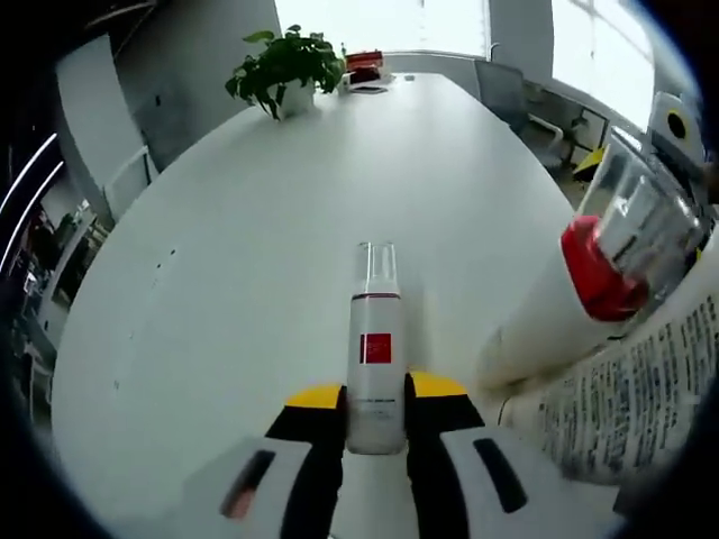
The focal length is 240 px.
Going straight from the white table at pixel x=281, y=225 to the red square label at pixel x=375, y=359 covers 225 millimetres.
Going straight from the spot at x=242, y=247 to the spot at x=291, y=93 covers 593 millimetres.
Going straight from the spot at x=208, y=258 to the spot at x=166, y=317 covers 96 millimetres.
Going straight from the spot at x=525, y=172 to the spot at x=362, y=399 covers 399 millimetres.
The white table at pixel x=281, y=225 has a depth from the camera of 276 millimetres.
